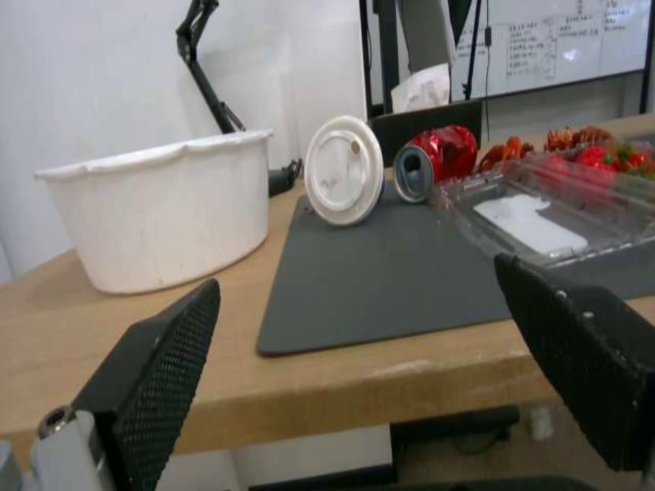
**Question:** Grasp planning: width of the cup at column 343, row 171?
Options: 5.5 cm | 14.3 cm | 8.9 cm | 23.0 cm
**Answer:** 8.9 cm

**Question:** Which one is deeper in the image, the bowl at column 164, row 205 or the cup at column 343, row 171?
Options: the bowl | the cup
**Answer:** the cup

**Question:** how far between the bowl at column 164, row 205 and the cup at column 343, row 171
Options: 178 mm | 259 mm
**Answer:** 178 mm

